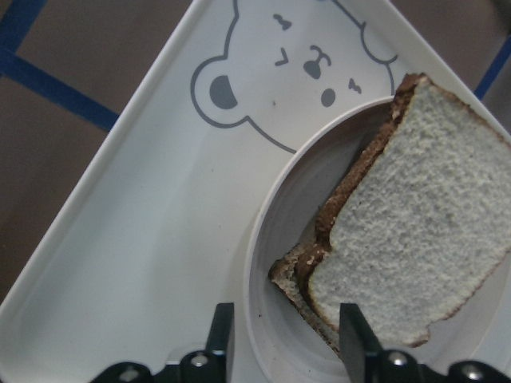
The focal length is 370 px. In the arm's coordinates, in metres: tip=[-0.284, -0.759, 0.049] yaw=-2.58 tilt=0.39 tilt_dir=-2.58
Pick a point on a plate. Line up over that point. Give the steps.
Plate: pixel (290, 351)
Going straight down, the gripper lands at: (246, 287)
Gap right in the image ≈ 0.028 m
Gap up in the image ≈ -0.045 m
Image right, in the arm's axes = (cos(yaw), sin(yaw)) = (cos(-2.58), sin(-2.58)) = (-0.846, -0.533)
Image up, in the arm's axes = (-sin(yaw), cos(yaw)) = (0.533, -0.846)
Move = gap right × image right + gap up × image up = 0.028 × (-0.846, -0.533) + (-0.045) × (0.533, -0.846) = (-0.048, 0.023) m
Target = tip + move = (-0.284, -0.759) + (-0.048, 0.023) = (-0.332, -0.736) m
Length of the move = √((-0.048)² + 0.023²) = 0.053 m
Lined up to begin with (within 0.02 m)? 0.053 ≥ 0.02, so no
